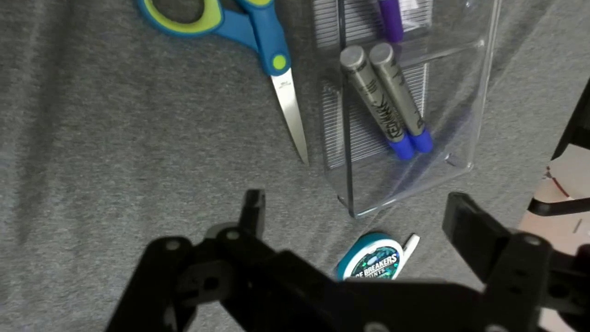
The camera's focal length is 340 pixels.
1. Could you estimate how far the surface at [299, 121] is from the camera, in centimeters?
about 27.5 cm
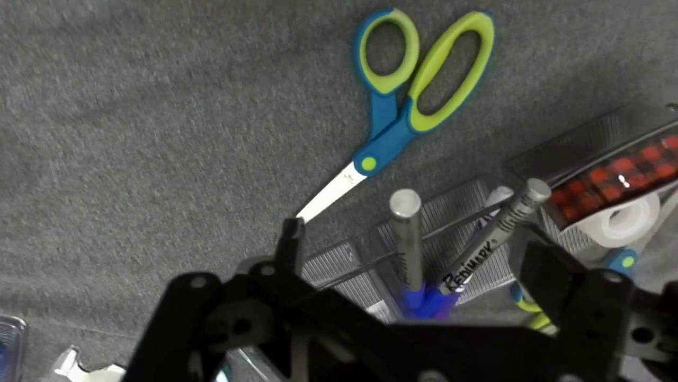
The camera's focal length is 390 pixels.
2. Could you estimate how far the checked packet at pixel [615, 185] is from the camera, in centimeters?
about 21.5 cm
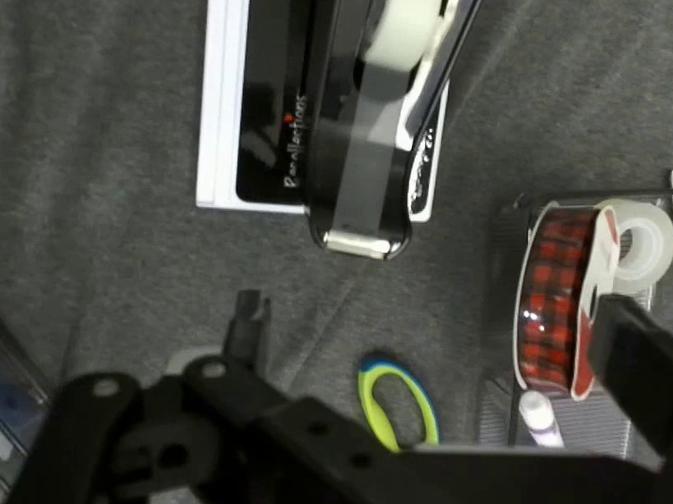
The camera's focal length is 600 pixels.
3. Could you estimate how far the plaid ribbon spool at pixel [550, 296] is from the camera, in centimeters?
about 29.0 cm
